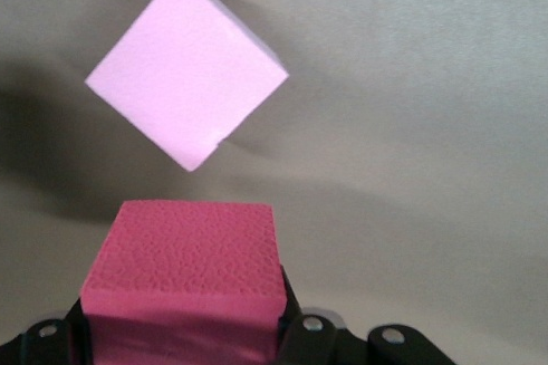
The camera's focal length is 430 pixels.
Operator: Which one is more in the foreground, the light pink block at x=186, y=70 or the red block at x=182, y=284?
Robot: That's the red block.
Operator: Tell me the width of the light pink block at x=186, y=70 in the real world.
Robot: 5.8cm or so.
